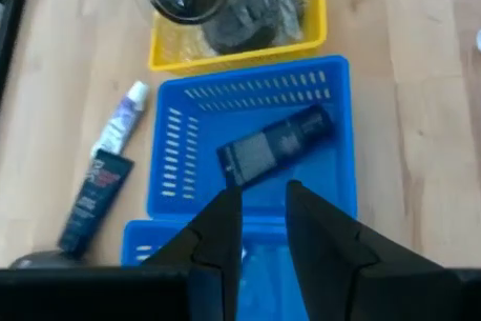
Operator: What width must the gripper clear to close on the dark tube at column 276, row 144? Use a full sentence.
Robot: The estimated width of the dark tube at column 276, row 144 is 3.5 centimeters.
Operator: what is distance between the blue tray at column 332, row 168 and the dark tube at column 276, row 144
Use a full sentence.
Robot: The blue tray at column 332, row 168 and the dark tube at column 276, row 144 sit about 4.7 centimeters from each other.
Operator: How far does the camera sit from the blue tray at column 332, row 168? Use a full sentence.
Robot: The camera is separated from the blue tray at column 332, row 168 by 26.6 centimeters.
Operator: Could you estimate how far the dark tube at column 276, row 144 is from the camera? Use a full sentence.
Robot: The dark tube at column 276, row 144 has a depth from the camera of 26.9 centimeters.
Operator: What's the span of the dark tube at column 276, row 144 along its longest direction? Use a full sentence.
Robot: Along its longest axis, the dark tube at column 276, row 144 measures 10.2 centimeters.
